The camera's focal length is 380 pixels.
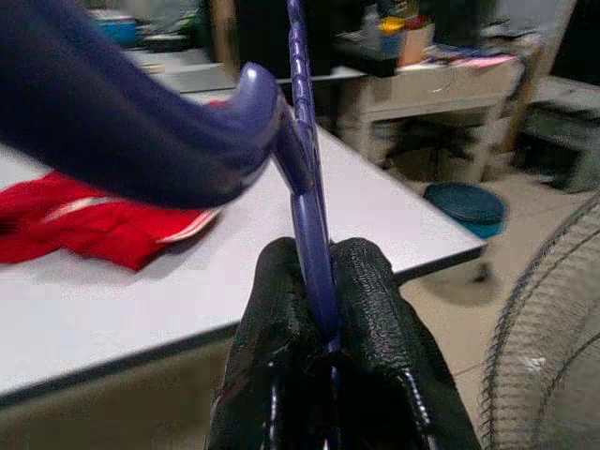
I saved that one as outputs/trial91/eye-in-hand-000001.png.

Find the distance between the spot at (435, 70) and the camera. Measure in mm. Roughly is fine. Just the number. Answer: 1052
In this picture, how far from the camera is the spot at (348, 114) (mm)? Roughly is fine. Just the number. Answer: 1099
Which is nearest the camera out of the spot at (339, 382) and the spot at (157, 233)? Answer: spot at (339, 382)
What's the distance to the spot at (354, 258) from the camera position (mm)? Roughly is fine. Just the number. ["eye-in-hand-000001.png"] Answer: 75
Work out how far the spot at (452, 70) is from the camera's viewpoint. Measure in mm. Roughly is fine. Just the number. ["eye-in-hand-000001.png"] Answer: 1072
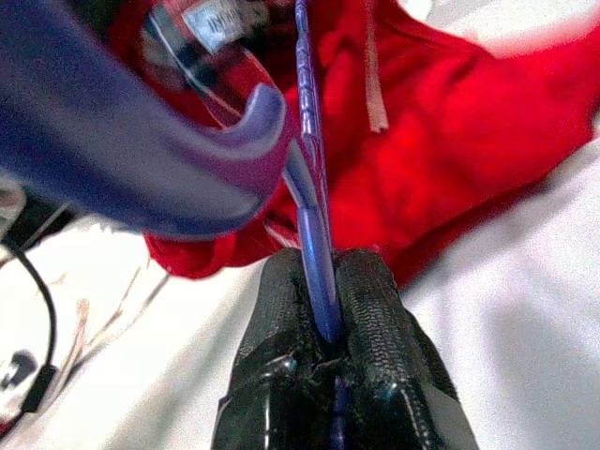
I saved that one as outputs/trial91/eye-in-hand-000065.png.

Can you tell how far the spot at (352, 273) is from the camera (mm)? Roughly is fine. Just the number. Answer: 76
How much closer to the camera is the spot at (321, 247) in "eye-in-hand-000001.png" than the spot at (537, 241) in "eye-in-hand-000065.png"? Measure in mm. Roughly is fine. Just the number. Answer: 169
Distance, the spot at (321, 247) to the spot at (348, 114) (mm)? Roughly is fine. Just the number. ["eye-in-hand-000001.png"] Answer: 1082
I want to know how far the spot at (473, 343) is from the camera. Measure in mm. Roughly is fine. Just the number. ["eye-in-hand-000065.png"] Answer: 219
